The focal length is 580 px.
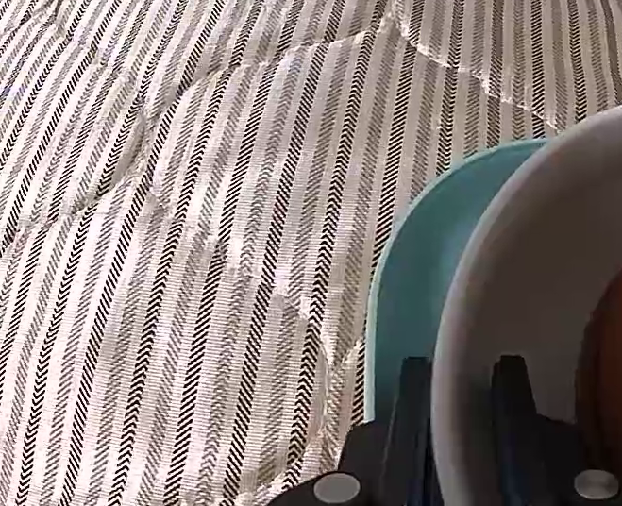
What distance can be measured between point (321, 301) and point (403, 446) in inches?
3.19

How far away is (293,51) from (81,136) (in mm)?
83

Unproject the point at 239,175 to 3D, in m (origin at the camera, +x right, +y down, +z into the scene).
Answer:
(-0.023, -0.024, 0.183)

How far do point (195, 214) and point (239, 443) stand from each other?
0.230 ft

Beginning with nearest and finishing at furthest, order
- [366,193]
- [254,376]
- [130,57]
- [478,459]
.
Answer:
1. [478,459]
2. [254,376]
3. [366,193]
4. [130,57]

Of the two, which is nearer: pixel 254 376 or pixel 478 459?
pixel 478 459

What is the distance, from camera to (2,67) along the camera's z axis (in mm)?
213

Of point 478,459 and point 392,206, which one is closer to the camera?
point 478,459

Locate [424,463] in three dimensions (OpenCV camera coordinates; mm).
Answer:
(16, 32, 83)

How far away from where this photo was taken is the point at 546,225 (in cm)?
10.4

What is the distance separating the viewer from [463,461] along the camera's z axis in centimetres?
8.3

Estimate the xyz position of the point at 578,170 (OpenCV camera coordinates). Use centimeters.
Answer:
(5.1, -1.6, 10.3)

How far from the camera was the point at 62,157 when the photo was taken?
192 mm

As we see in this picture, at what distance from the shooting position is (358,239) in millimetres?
172

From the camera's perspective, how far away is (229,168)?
185 mm

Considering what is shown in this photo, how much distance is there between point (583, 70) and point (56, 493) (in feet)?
0.76

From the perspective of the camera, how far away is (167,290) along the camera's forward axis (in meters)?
0.17

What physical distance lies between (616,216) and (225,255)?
0.11 m

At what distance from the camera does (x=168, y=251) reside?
174 millimetres

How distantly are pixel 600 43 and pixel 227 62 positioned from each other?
146mm

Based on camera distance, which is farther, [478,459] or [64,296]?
[64,296]

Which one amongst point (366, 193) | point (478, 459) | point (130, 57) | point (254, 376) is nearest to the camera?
point (478, 459)

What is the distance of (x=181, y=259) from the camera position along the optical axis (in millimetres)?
173
